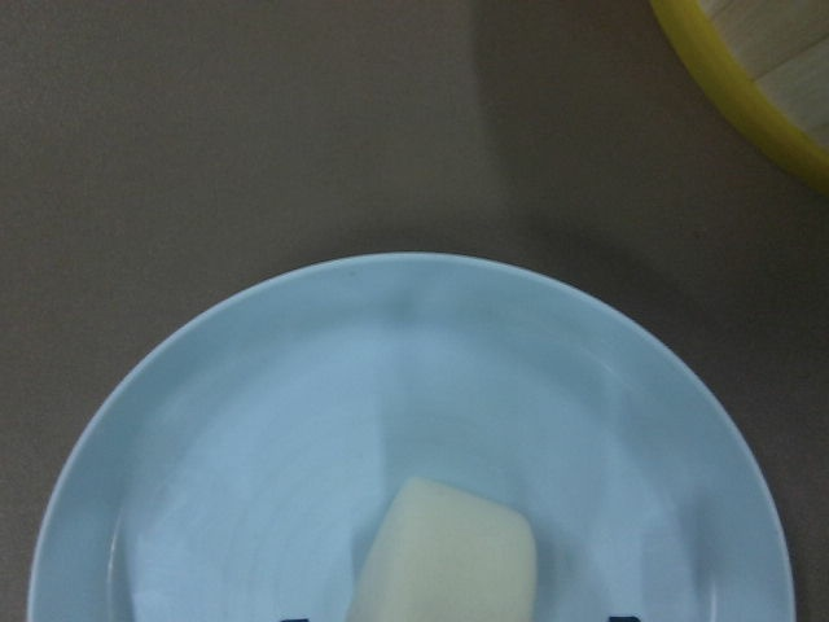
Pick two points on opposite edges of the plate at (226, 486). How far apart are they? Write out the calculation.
Actual span ≈ 15.4 cm
Opposite edges: (82, 437), (740, 437)
Span in the image = 740 - 82 = 658 px
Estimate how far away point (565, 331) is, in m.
0.148
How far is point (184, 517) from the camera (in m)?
0.156
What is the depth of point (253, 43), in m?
0.158
